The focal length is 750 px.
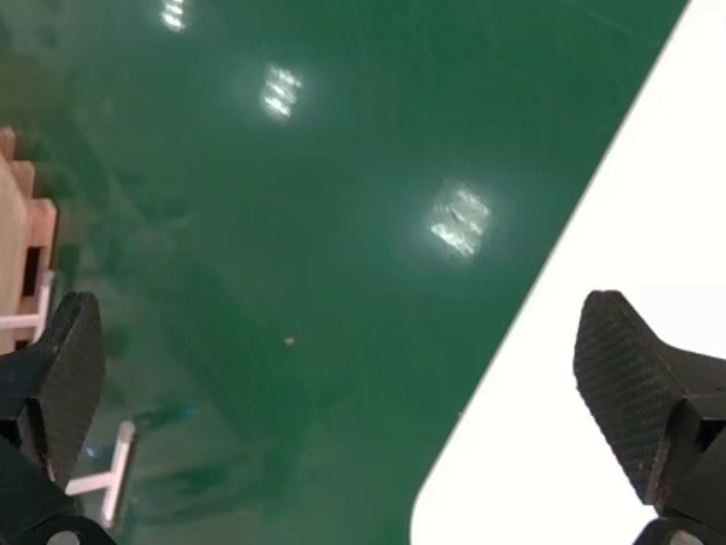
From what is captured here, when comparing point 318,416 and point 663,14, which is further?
point 318,416

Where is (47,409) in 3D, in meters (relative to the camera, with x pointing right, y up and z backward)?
(-0.053, -0.023, -0.121)

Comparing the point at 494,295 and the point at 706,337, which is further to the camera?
the point at 494,295

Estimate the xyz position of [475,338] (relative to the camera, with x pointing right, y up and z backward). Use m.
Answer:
(0.052, -0.032, -0.365)

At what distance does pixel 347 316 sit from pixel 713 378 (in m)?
0.322

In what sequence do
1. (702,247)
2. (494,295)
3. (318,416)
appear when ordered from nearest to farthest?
(702,247)
(494,295)
(318,416)

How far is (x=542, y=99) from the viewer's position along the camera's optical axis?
1.070 ft

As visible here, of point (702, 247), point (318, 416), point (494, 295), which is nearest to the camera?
point (702, 247)

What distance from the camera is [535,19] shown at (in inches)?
12.81

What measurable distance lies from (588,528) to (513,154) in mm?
162

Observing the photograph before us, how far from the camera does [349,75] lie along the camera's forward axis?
0.424 meters

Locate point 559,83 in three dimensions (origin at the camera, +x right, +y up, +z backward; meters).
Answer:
(0.081, 0.079, -0.320)

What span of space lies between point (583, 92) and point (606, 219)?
0.054m

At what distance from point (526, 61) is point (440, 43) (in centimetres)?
5.4

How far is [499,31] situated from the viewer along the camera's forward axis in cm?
34.1

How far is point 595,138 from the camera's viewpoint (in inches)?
12.19

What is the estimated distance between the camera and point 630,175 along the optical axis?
29.2cm

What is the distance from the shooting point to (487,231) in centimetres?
35.6

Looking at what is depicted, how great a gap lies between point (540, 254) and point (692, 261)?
7.0 centimetres

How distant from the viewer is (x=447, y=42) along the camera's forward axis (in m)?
0.364

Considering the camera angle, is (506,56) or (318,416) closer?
(506,56)

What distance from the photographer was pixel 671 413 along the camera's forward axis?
125 millimetres

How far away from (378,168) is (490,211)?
0.082 metres
